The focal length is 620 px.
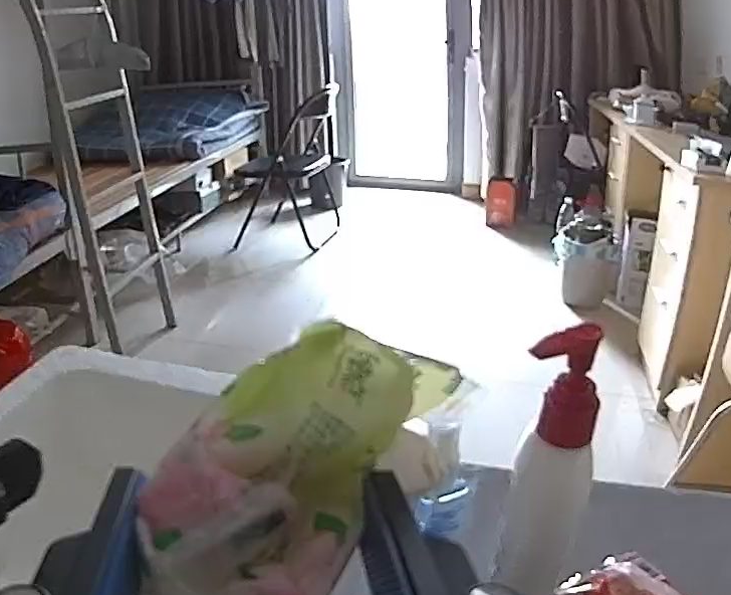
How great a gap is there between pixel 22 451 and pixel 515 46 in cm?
360.7

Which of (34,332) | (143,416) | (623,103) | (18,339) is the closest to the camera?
(143,416)

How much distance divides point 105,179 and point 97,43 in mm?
750

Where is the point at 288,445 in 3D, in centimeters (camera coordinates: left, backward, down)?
(1.4, -11.3, 2.8)

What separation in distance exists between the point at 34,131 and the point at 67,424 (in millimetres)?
3226

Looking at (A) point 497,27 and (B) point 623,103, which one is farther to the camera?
(A) point 497,27

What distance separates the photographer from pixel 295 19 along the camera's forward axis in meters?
3.415

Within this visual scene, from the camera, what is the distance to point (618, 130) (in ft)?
8.228

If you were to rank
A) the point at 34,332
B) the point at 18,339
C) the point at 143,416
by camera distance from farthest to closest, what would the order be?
1. the point at 34,332
2. the point at 18,339
3. the point at 143,416

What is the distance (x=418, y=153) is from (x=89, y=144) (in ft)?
6.560

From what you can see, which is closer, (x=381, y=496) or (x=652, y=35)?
(x=381, y=496)

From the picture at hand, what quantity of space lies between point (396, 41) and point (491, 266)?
165.8 cm

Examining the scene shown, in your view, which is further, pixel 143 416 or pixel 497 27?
pixel 497 27

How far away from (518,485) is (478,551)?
13.8cm

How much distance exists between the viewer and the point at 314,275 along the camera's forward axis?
2.671m

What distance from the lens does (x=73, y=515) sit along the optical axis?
0.924ft

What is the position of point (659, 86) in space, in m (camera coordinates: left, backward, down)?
(-1.759, -3.165, -1.216)

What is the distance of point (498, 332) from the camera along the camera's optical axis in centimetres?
227.0

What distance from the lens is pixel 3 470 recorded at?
13.5 cm

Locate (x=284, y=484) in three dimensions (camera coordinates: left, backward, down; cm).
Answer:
(1.4, -11.0, 3.5)

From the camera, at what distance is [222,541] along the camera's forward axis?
101 millimetres

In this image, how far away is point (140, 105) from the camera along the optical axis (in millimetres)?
3318

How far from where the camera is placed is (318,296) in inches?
97.82
